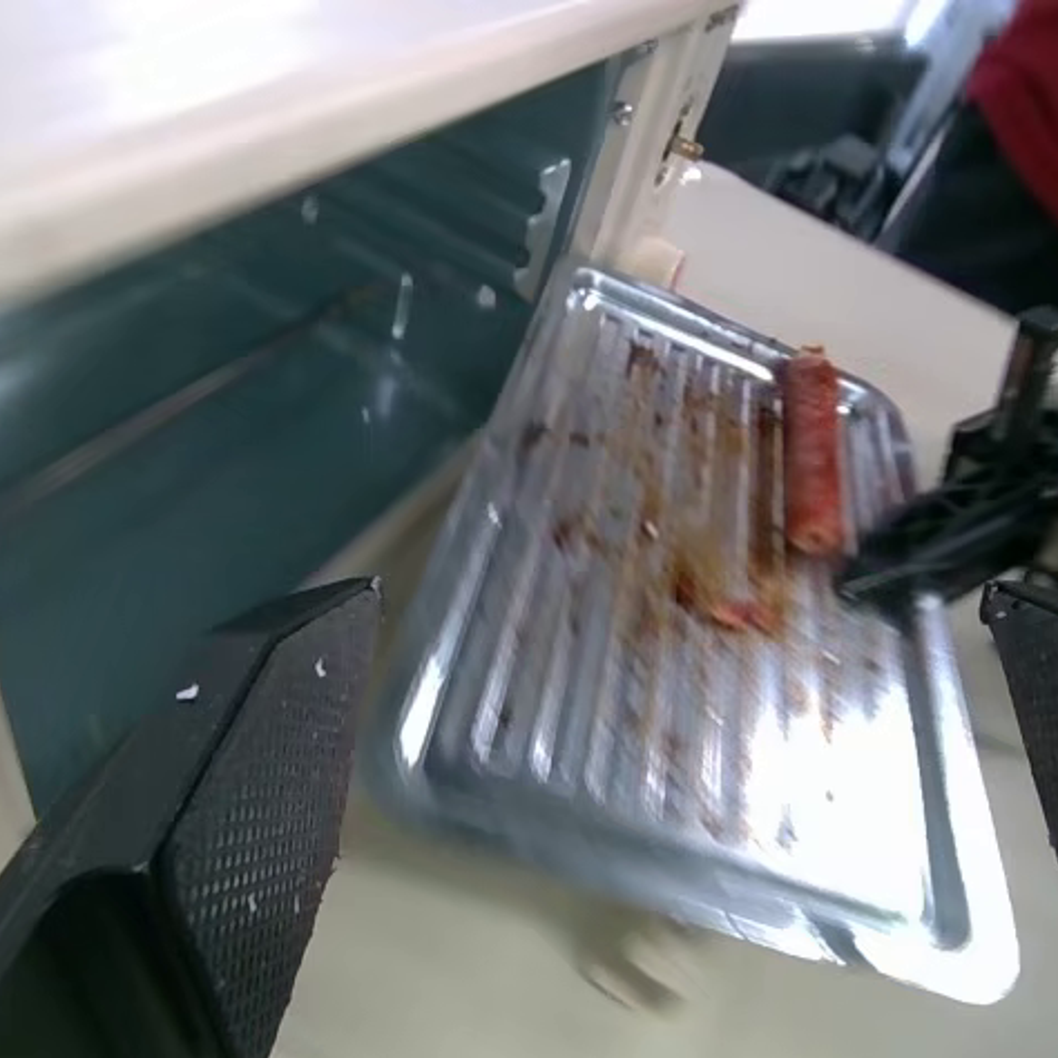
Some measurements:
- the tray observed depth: 8.1 inches
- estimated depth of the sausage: 12.3 inches
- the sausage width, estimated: 0.7 inches
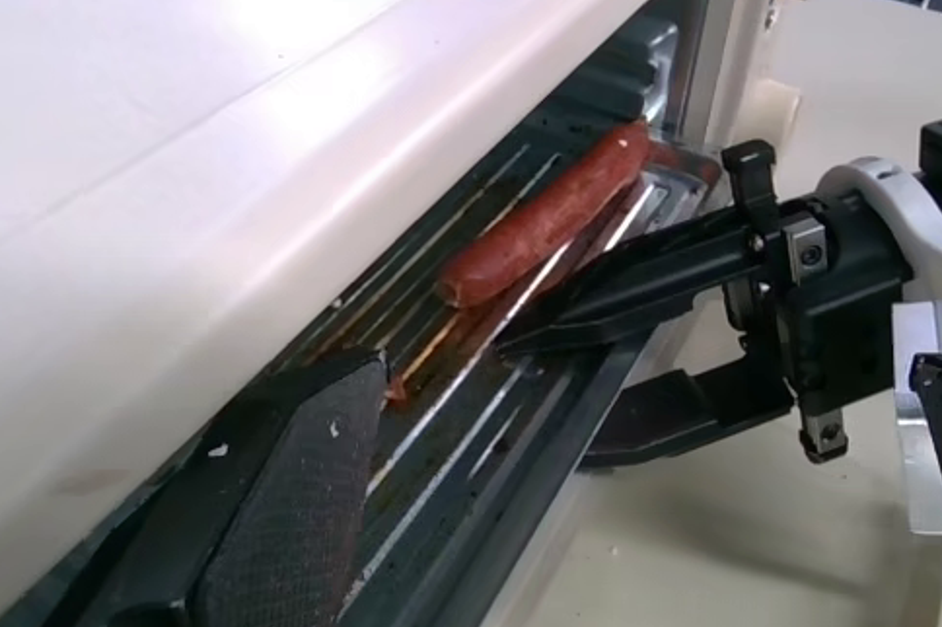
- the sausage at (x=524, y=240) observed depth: 8.8 inches
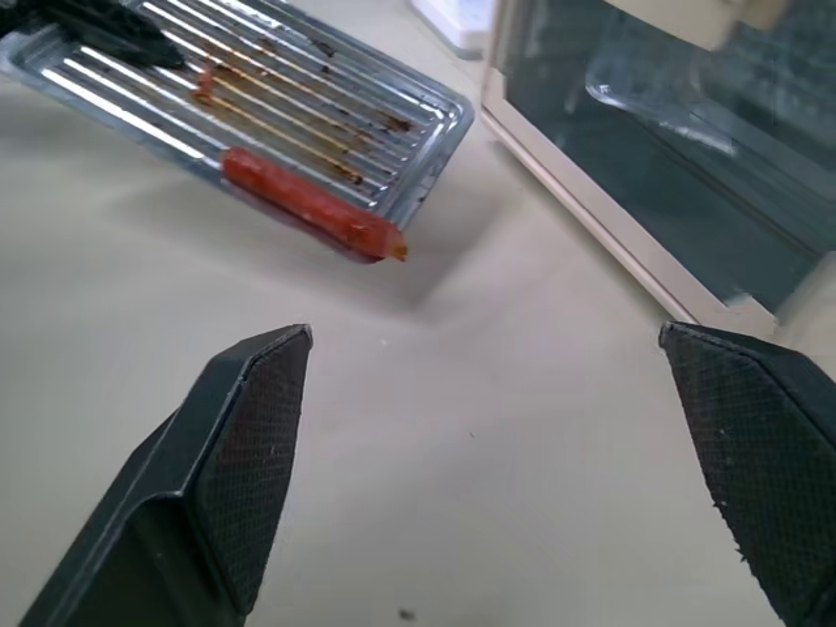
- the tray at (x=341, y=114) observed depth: 12.0 inches
